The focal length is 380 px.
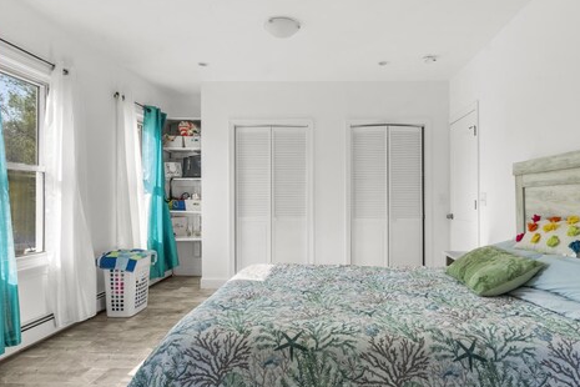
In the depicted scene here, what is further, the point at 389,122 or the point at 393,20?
the point at 389,122

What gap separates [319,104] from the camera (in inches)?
182

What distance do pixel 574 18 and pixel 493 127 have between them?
3.99ft

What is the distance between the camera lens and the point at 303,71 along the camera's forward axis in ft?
14.2

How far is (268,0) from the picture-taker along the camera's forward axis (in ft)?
9.04

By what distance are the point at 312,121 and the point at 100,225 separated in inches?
99.2

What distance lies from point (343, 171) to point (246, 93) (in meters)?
1.52

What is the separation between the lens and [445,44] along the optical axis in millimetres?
3399

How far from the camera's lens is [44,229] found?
3.38 meters

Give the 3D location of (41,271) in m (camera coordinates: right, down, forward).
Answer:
(-1.94, 0.61, 3.25)

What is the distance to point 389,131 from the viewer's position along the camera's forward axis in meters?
4.55

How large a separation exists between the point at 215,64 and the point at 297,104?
3.45 ft

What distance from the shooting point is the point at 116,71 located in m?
4.28

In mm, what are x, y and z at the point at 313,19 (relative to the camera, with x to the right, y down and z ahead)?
(198, -1384, 3033)

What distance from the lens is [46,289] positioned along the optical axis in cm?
330

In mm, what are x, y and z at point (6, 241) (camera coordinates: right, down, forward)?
(-1843, 313, 2732)

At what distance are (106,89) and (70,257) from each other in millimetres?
1752

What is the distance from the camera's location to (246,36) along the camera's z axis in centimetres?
343

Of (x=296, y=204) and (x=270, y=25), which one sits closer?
(x=270, y=25)

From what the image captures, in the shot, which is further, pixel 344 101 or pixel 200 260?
pixel 200 260

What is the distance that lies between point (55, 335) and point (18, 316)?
2.14 ft

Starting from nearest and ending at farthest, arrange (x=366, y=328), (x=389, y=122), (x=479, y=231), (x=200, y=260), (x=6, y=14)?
(x=366, y=328) < (x=6, y=14) < (x=479, y=231) < (x=389, y=122) < (x=200, y=260)

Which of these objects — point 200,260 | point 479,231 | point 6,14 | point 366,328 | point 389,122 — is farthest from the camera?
point 200,260
